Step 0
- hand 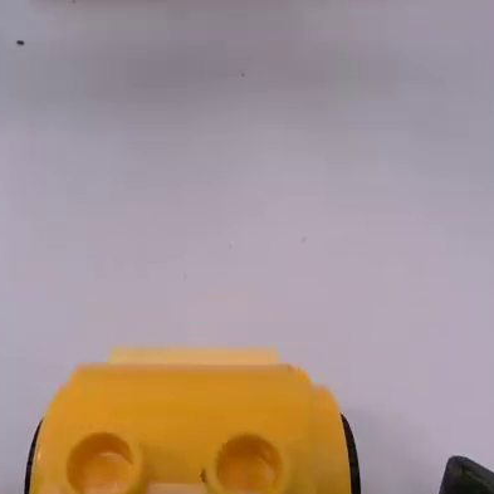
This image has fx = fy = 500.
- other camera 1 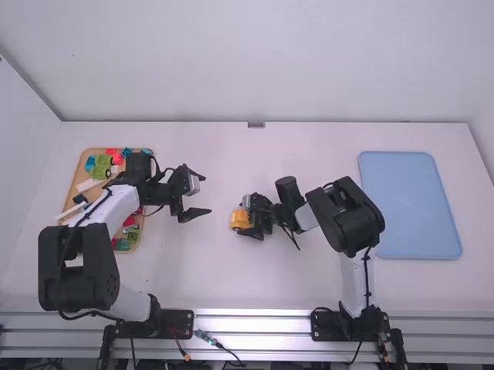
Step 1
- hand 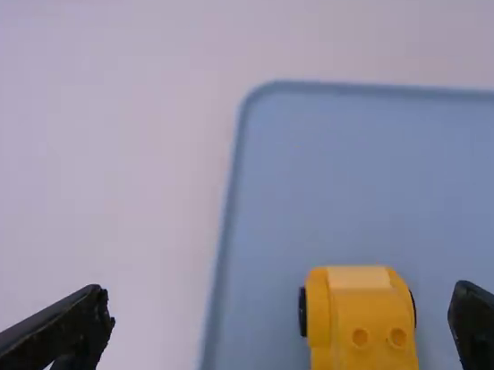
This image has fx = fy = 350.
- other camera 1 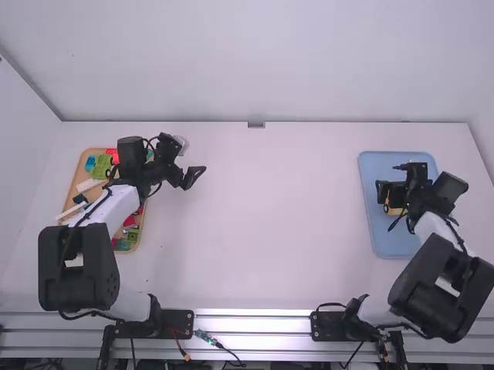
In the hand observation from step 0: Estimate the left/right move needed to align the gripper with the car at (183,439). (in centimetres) Just about 0.4 cm left.
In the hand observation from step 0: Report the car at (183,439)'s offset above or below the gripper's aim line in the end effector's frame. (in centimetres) Target offset 2.7 cm up.
